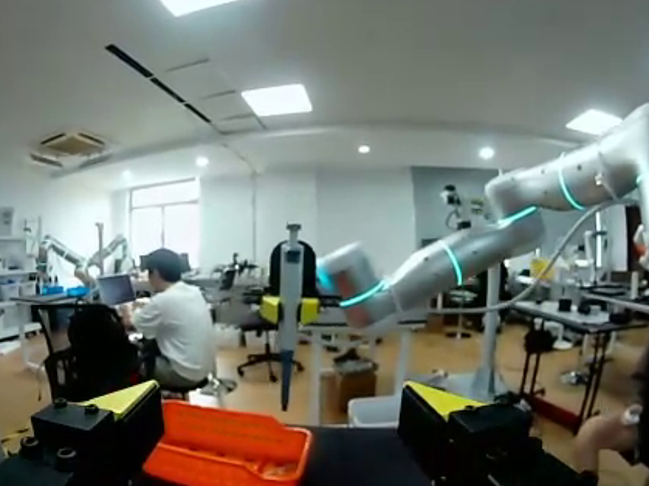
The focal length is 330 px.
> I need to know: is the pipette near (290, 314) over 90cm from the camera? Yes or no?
No
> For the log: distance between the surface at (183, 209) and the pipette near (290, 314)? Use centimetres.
My estimate is 547.0cm.
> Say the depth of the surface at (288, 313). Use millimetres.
That's 354mm.
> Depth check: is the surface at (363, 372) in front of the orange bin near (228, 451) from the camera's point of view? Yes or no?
No
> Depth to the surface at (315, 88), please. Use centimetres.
I'd say 285.8cm.
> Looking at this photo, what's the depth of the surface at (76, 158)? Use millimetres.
About 3695mm.
